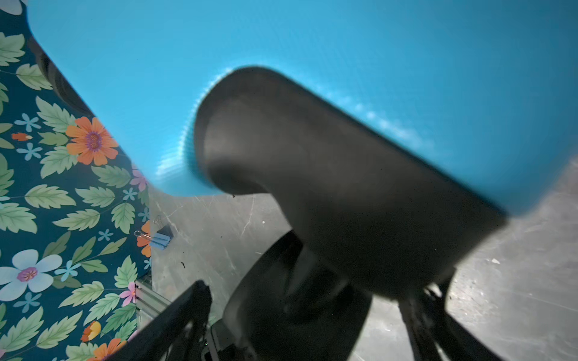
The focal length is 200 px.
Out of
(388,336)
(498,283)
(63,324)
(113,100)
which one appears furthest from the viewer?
(63,324)

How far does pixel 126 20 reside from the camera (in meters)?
0.068

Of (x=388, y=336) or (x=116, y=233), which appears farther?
(x=116, y=233)

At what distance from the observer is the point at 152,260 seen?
1.691 feet

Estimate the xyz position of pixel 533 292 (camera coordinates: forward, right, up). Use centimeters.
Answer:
(18.8, 21.5, -10.5)

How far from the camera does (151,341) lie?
0.196 ft

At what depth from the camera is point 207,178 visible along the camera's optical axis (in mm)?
65

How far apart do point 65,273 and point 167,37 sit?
0.669 metres

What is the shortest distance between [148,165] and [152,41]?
0.119 ft

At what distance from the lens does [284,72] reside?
0.047 m

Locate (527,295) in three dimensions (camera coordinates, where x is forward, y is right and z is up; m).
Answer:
(0.190, 0.212, -0.108)

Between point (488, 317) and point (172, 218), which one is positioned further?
point (172, 218)

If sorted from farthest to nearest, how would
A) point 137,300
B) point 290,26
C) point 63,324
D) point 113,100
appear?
point 137,300 > point 63,324 > point 113,100 > point 290,26

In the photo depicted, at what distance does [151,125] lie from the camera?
6.4 cm

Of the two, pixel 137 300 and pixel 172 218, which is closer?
pixel 172 218

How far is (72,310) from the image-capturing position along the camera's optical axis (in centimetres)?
46.1

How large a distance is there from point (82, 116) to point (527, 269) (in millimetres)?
789

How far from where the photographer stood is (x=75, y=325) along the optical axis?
1.530 feet

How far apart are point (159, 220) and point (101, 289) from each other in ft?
0.737

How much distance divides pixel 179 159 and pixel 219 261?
1.288 feet

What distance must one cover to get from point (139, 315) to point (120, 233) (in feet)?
0.735

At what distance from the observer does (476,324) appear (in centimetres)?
21.0

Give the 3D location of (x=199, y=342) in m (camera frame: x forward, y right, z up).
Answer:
(0.085, -0.044, -0.067)
